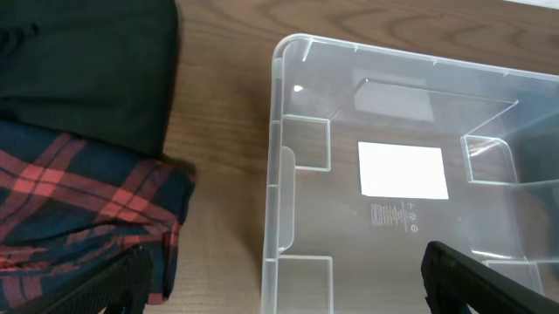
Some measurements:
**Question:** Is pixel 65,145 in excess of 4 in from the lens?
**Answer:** Yes

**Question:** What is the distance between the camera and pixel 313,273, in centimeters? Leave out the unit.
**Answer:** 31.7

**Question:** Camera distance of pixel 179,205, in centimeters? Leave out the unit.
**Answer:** 27.8

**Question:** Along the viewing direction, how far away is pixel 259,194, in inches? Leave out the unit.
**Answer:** 13.2

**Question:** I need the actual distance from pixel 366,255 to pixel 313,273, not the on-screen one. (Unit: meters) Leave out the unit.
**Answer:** 0.068

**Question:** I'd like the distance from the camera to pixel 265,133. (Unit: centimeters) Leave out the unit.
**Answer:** 35.9

